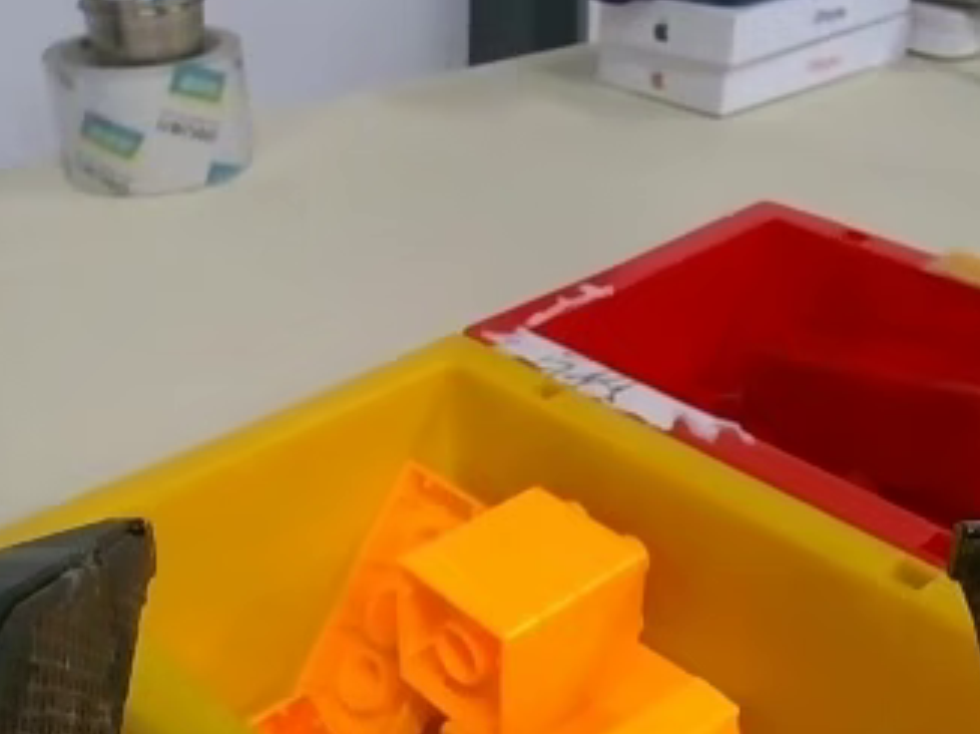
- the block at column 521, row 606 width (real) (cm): 4.6
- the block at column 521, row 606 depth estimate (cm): 21.5
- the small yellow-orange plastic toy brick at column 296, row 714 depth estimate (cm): 24.6
